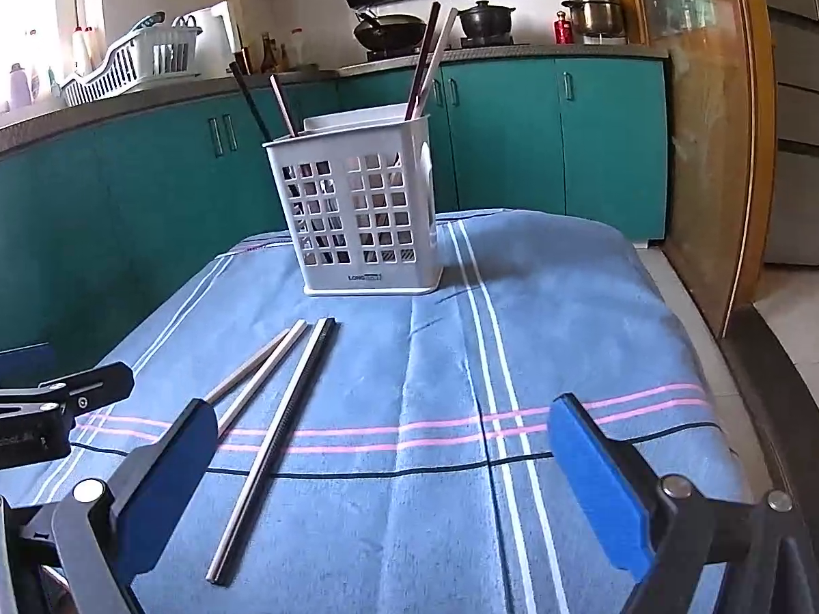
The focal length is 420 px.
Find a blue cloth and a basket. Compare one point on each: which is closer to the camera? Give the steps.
Blue cloth: pixel (423, 573), depth: about 15.3 cm
Basket: pixel (355, 178), depth: about 35.0 cm
Comparison: 15.3 < 35.0
Closer to the camera: blue cloth
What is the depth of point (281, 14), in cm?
185.9
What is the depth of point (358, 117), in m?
0.39
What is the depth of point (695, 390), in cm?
21.1
